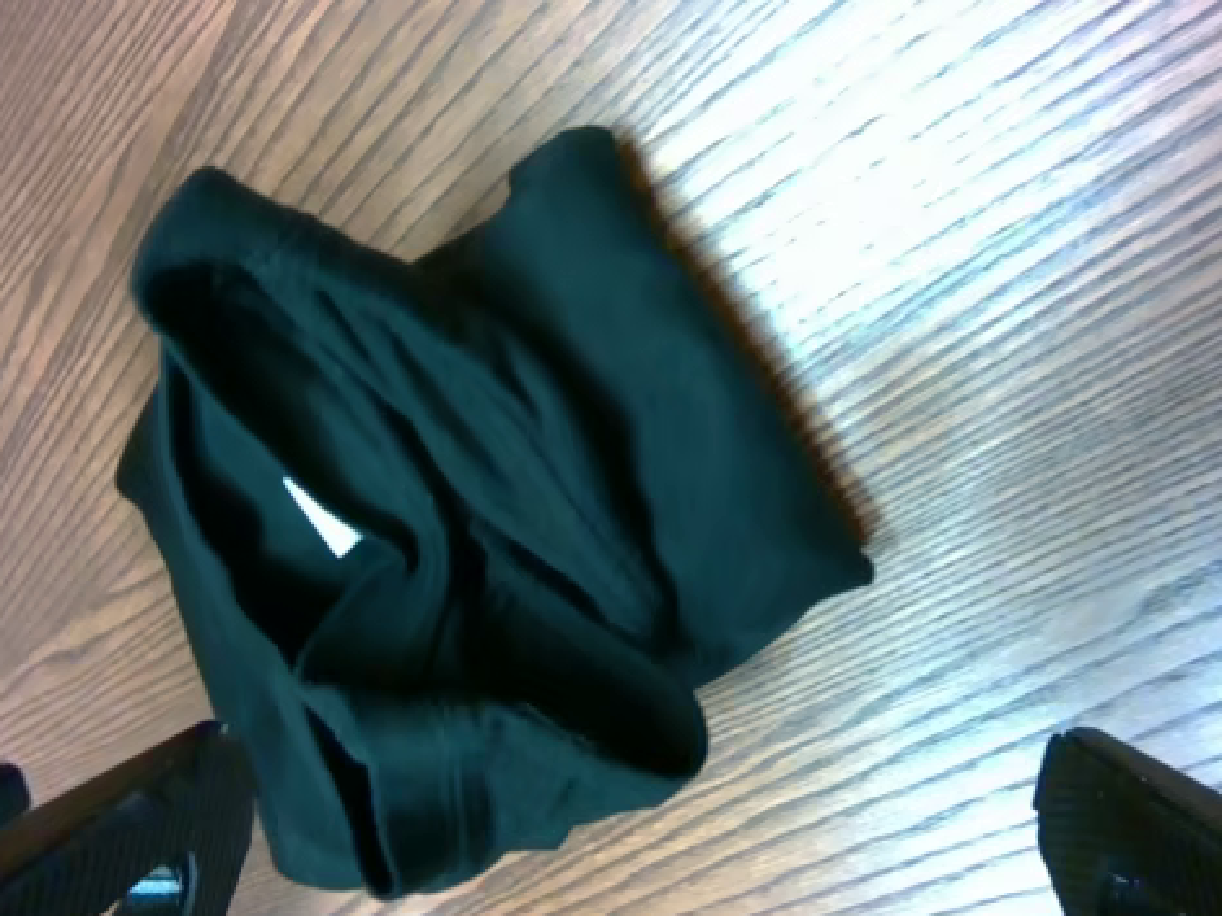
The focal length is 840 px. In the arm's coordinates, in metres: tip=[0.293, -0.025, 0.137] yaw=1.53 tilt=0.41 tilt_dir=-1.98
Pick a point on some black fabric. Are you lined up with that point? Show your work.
Black fabric: pixel (504, 398)
Where the gripper would land: (850, 452)
Gap right in the image ≈ -0.069 m
Gap up in the image ≈ 0.021 m
Image right, in the arm's axes = (cos(yaw), sin(yaw)) = (cos(1.53), sin(1.53)) = (0.041, 0.999)
Image up, in the arm's axes = (-sin(yaw), cos(yaw)) = (-0.999, 0.041)
Move = gap right · image right + gap up · image up = -0.069 · (0.041, 0.999) + 0.021 · (-0.999, 0.041) = (-0.024, -0.068) m
Target = tip + move = (0.293, -0.025) + (-0.024, -0.068) = (0.269, -0.093) m
Distance to move = √((-0.024)² + (-0.068)²) = 0.072 m
Lined up (within 0.02 m)? 0.072 ≥ 0.02, so no
